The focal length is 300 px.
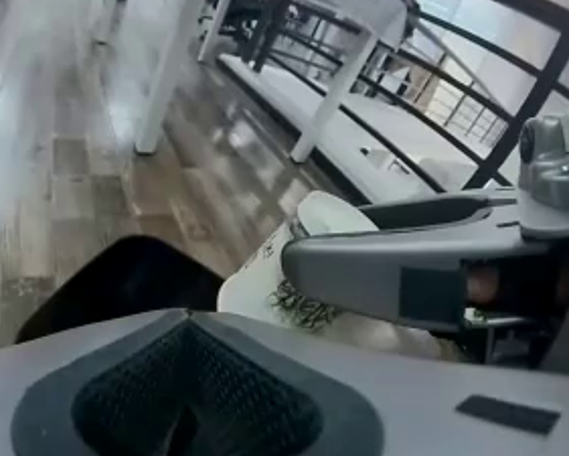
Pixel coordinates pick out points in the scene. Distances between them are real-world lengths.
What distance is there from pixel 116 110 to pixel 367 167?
1129 mm

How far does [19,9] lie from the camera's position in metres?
1.157

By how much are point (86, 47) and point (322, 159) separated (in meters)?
1.351

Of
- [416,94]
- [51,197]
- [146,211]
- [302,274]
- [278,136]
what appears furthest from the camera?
[416,94]

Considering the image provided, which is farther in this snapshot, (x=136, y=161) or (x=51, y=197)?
(x=136, y=161)

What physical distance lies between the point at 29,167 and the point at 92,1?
2.626 meters

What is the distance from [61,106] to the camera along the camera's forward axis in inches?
30.96

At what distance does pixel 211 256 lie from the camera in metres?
0.727

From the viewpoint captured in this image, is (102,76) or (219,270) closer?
(219,270)

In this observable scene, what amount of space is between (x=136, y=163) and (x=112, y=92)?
18.73 inches

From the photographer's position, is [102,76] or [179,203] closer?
[179,203]

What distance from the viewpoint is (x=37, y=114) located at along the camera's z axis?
0.698 m

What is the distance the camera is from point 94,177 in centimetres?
67.6

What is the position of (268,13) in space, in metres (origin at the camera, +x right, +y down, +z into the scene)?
(-0.029, -1.352, 1.681)

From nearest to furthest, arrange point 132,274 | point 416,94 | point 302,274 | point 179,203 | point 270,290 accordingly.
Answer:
1. point 302,274
2. point 270,290
3. point 132,274
4. point 179,203
5. point 416,94

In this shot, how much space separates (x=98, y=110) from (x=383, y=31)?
3.507 ft

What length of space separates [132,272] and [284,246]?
10.75 inches

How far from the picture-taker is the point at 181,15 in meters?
0.583

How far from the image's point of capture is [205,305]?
1.210 feet

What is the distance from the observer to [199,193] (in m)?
0.860

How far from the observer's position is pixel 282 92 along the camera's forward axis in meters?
1.730

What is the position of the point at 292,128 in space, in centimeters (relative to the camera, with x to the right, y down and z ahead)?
(5.5, -49.4, 152.2)

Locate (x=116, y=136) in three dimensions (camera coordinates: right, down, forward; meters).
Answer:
(-0.521, -0.280, 0.832)
